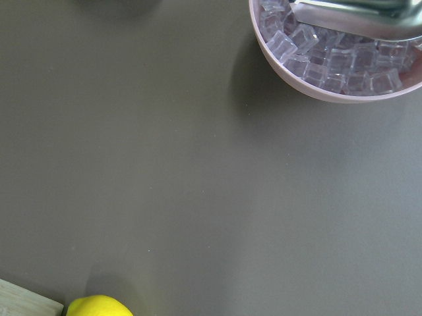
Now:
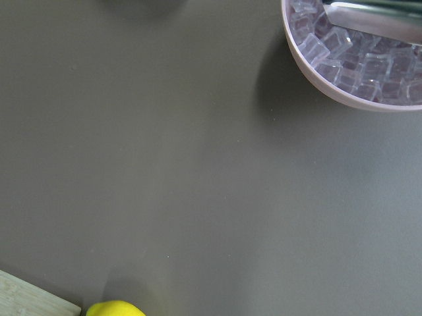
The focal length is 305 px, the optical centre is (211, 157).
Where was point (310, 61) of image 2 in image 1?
[279, 57]
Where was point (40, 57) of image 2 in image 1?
[18, 58]
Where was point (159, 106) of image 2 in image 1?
[137, 104]
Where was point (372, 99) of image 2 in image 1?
[339, 92]
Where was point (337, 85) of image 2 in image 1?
[306, 80]
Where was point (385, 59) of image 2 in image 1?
[349, 54]
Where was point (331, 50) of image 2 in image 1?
[299, 46]
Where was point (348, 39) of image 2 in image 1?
[315, 35]
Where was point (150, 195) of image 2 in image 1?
[130, 191]
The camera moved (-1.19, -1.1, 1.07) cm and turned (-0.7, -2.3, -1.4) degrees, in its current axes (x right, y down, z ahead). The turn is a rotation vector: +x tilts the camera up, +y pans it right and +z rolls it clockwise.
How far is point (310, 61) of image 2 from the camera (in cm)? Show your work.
In image 1: (279, 57)
Lens distortion: small
Corrected for the turn = (279, 57) rotated by (0.7, 2.3, 1.4) degrees = (295, 54)
Shift in x = 295 - 310 = -15 px
Pixels from centre = 295 - 211 = 84 px
Depth = (focal length * move right - pixels from centre * move ahead) / shift = (305 * (-1.19) - 84 * 1.07) / (-15) = (-362.95 - 89.88) / (-15) = -452.83 / (-15) = 30.2 cm
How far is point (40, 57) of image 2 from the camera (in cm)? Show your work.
In image 1: (18, 58)
Lens distortion: small
Corrected for the turn = (18, 58) rotated by (0.7, 2.3, 1.4) degrees = (36, 52)
Shift in y = 52 - 57 = -5 px, too small to triangulate
Depth by eye: about 40.5 cm
